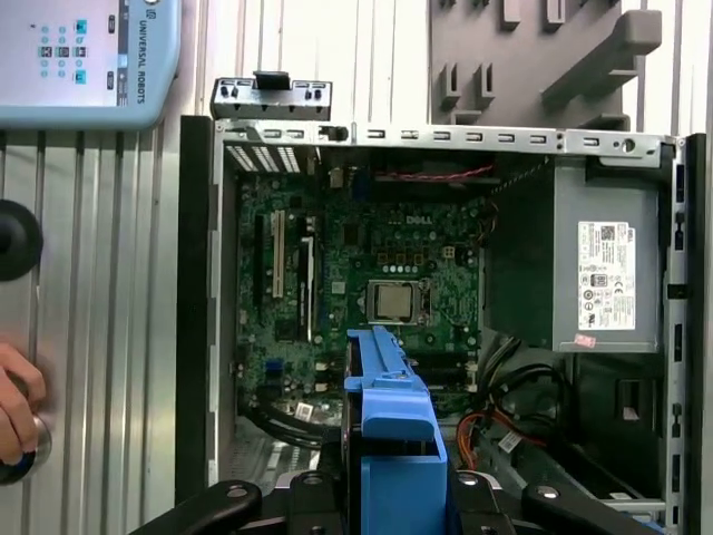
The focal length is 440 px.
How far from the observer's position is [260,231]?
43.4 centimetres

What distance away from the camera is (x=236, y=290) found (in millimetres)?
439

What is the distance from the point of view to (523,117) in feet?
1.52

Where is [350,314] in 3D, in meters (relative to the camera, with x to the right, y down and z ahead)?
(-0.007, 0.042, 0.445)

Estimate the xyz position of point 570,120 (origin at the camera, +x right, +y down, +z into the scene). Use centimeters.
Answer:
(22.8, -16.2, 46.6)

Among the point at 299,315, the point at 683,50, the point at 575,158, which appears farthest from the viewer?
the point at 683,50

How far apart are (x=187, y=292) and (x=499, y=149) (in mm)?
227

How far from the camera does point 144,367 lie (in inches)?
17.88

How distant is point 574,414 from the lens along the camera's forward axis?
45.4cm

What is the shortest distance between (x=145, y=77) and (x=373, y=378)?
41.0 centimetres

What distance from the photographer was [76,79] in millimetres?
422

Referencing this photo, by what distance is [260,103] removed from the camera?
0.33 m

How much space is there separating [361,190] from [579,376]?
294mm

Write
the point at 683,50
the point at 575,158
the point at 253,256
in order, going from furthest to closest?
1. the point at 683,50
2. the point at 253,256
3. the point at 575,158

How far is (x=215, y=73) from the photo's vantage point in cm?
45.8

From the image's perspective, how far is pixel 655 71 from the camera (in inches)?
18.84

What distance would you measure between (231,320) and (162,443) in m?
0.16

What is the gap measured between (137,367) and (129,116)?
0.25 metres

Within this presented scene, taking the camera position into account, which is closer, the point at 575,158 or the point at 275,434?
the point at 575,158

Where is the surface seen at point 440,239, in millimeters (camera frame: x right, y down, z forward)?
(85, -35, 448)

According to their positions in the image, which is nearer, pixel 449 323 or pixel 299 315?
pixel 299 315

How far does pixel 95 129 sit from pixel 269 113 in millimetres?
214
